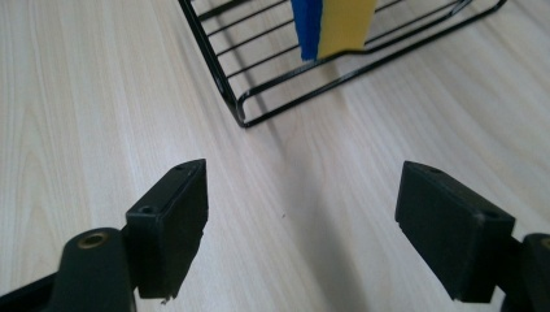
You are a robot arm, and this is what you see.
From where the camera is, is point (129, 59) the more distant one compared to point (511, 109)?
yes
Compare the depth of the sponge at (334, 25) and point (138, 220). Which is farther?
sponge at (334, 25)
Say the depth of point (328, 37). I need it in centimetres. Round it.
14
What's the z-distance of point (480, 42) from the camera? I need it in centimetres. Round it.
19
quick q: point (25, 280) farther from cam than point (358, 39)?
yes
